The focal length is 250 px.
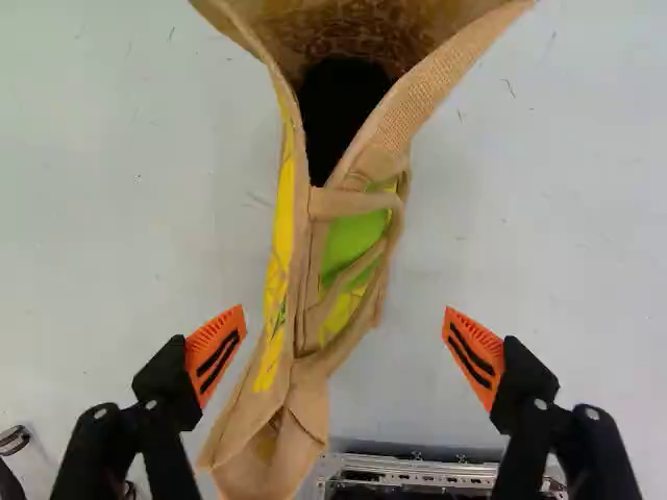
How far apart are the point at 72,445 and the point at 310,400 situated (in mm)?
177

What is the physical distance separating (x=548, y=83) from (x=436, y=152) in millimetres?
207

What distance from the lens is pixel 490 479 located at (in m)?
0.514

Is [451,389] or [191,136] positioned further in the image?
[451,389]

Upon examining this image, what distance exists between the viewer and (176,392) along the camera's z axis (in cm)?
11.1

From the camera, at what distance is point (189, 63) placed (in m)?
0.415

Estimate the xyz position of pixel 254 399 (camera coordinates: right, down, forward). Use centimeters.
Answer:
(-8.9, 14.0, 24.9)

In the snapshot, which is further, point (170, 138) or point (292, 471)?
point (170, 138)

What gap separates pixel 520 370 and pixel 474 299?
16.56 inches

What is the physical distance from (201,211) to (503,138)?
1.862 feet

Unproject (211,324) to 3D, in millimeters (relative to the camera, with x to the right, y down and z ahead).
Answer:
(-79, 38, 149)

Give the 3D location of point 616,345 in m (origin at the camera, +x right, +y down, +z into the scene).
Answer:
(0.582, 0.179, 0.507)

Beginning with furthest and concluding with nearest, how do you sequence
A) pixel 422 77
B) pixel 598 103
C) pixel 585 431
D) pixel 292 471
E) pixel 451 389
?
pixel 451 389 → pixel 598 103 → pixel 292 471 → pixel 422 77 → pixel 585 431

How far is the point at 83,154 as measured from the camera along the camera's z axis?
46.4cm

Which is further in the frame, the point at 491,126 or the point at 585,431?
the point at 491,126

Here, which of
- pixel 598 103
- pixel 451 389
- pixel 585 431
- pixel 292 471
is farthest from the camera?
pixel 451 389

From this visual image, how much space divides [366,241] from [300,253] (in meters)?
0.204

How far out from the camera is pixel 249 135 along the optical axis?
44.2cm

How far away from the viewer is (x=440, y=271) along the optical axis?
1.596ft

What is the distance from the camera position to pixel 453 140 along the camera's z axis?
425 millimetres

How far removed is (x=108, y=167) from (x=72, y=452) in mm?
579

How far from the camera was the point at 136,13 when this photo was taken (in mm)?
396

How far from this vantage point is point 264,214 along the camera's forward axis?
1.573 feet
